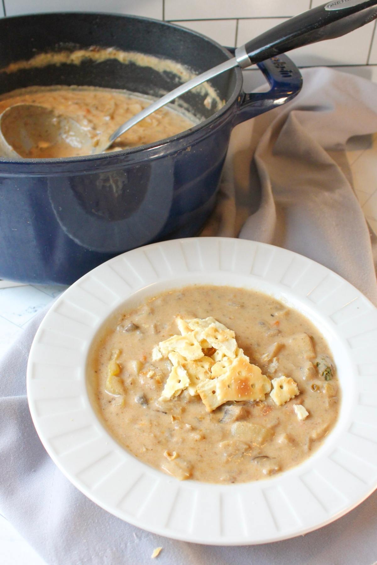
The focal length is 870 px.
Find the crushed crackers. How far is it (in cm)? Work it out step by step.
Location: (212, 368)
Opposite edges: (165, 340), (264, 395)
Apparent size = sqrt((264 - 165)**2 + (395 - 340)**2) = 113 px
True size ~ 7.2 cm
Depth = focal length * true size / apparent size = 870 * 7.2 / 113 = 55.4 cm
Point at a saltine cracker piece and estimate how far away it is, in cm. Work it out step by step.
Location: (234, 385)
Opposite edges: (199, 395), (265, 376)
Apparent size = sqrt((265 - 199)**2 + (395 - 376)**2) = 69 px
True size ~ 4.3 cm
Depth = focal length * true size / apparent size = 870 * 4.3 / 69 = 54.2 cm
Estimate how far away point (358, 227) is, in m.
0.69
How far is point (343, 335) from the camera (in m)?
0.58
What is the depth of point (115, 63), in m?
0.77
